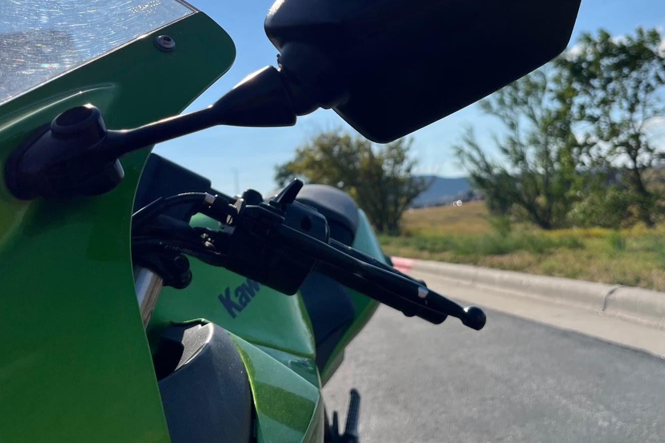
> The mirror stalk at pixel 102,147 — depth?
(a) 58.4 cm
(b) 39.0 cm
(b) 39.0 cm
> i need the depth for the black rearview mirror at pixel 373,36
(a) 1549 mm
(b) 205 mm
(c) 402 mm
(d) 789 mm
(c) 402 mm
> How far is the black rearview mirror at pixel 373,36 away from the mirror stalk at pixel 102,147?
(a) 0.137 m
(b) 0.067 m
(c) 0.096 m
(a) 0.137 m
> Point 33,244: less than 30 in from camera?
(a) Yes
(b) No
(a) Yes
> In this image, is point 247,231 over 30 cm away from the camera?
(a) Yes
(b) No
(a) Yes
